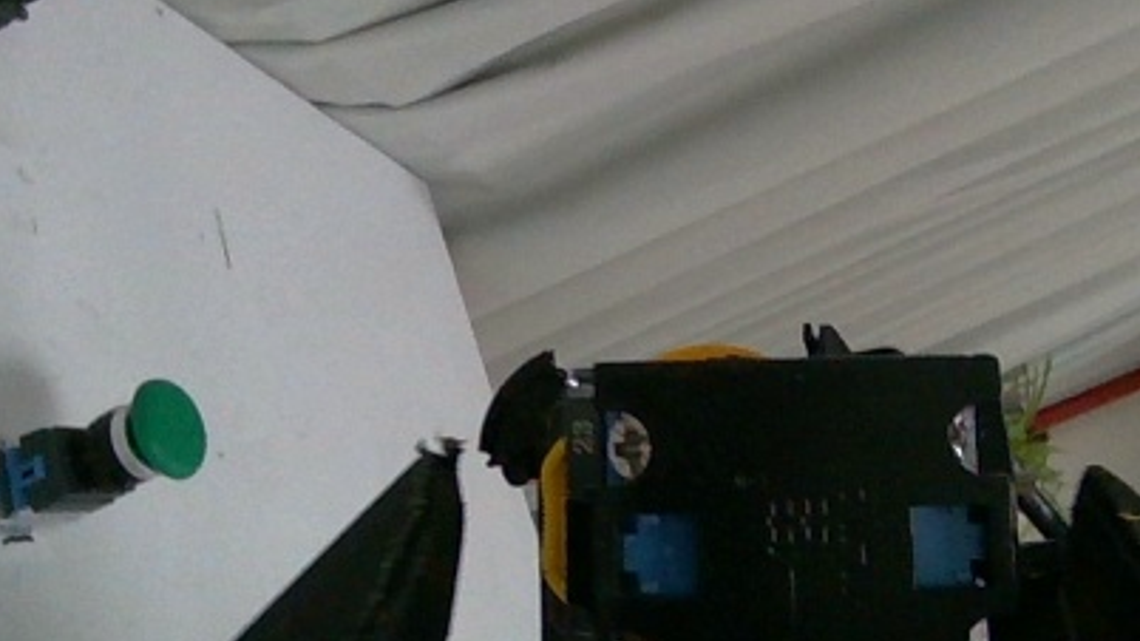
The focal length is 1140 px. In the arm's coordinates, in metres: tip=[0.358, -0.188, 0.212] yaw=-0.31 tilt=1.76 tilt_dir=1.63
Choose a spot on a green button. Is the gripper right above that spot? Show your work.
Green button: at (123, 443)
Spot straight below the gripper: (747, 457)
Error right in the picture ≈ -0.005 m
Error up in the picture ≈ 0.289 m
Picture right, in the arm's axes = (cos(yaw), sin(yaw)) = (cos(-0.31), sin(-0.31)) = (0.952, -0.305)
Picture up, in the arm's axes = (-sin(yaw), cos(yaw)) = (0.305, 0.952)
Move = error right * picture right + error up * picture up = -0.005 * (0.952, -0.305) + 0.289 * (0.305, 0.952) = (0.083, 0.277) m
New position = tip + move = (0.358, -0.188) + (0.083, 0.277) = (0.441, 0.089) m
Length of the move = sqrt(0.083^2 + 0.277^2) = 0.289 m
Lined up (within 0.02 m)? 0.289 >= 0.02, so no
